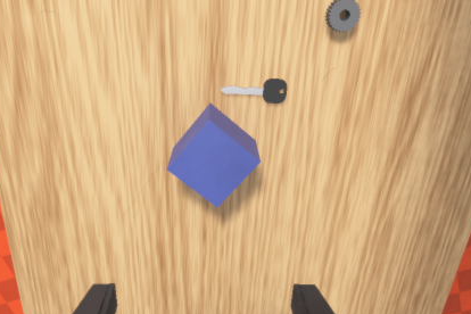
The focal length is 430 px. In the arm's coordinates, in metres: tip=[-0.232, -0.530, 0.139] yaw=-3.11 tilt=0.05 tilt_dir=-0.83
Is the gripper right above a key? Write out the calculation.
Key: at (266, 90)
Spot straight below the gripper: (211, 153)
Gap right in the image ~ 0.041 m
Gap up in the image ~ 0.036 m
Image right, in the arm's axes = (cos(yaw), sin(yaw)) = (cos(-3.11), sin(-3.11)) = (-1.000, -0.032)
Image up, in the arm's axes = (-sin(yaw), cos(yaw)) = (0.032, -1.000)
Move = gap right * image right + gap up * image up = 0.041 * (-1.000, -0.032) + 0.036 * (0.032, -1.000) = (-0.040, -0.037) m
New position = tip + move = (-0.232, -0.530) + (-0.040, -0.037) = (-0.272, -0.567) m
Length of the move = sqrt((-0.040)**2 + (-0.037)**2) = 0.054 m
Lined up (within 0.02 m)? 0.054 >= 0.02, so no
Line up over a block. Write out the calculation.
Block: at (214, 156)
Spot straight below the gripper: (211, 153)
Gap right in the image ~ 0.002 m
Gap up in the image ~ -0.002 m
Image right, in the arm's axes = (cos(yaw), sin(yaw)) = (cos(-3.11), sin(-3.11)) = (-1.000, -0.032)
Image up, in the arm's axes = (-sin(yaw), cos(yaw)) = (0.032, -1.000)
Move = gap right * image right + gap up * image up = 0.002 * (-1.000, -0.032) + (-0.002) * (0.032, -1.000) = (-0.002, 0.002) m
New position = tip + move = (-0.232, -0.530) + (-0.002, 0.002) = (-0.234, -0.528) m
Length of the move = sqrt((-0.002)**2 + 0.002**2) = 0.003 m
Lined up before the move (within 0.02 m)? 0.003 < 0.02, so yes
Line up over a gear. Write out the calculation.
Gear: at (348, 18)
Spot straight below the gripper: (211, 153)
Gap right in the image ~ 0.095 m
Gap up in the image ~ 0.088 m
Image right, in the arm's axes = (cos(yaw), sin(yaw)) = (cos(-3.11), sin(-3.11)) = (-1.000, -0.032)
Image up, in the arm's axes = (-sin(yaw), cos(yaw)) = (0.032, -1.000)
Move = gap right * image right + gap up * image up = 0.095 * (-1.000, -0.032) + 0.088 * (0.032, -1.000) = (-0.092, -0.091) m
New position = tip + move = (-0.232, -0.530) + (-0.092, -0.091) = (-0.324, -0.621) m
Length of the move = sqrt((-0.092)**2 + (-0.091)**2) = 0.129 m
Lined up before the move (within 0.02 m)? 0.129 >= 0.02, so no
